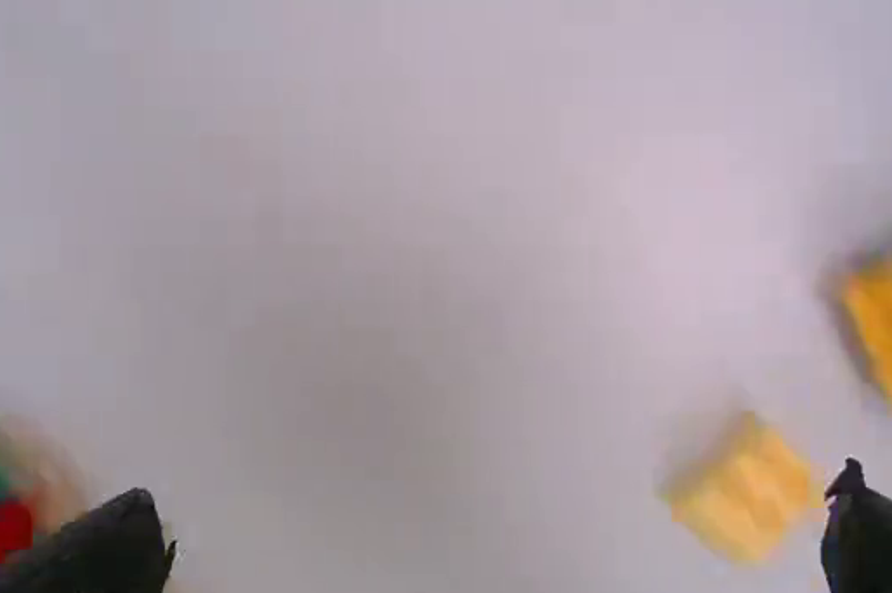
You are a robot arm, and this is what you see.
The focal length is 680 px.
Whether the small yellow block at pixel (745,496) is to the gripper's right.
A. No B. Yes
B.
Robot, how far forward along the gripper's axis is the small yellow block at pixel (745,496) from your fingertips?
A. 130 mm B. 235 mm C. 72 mm
A.
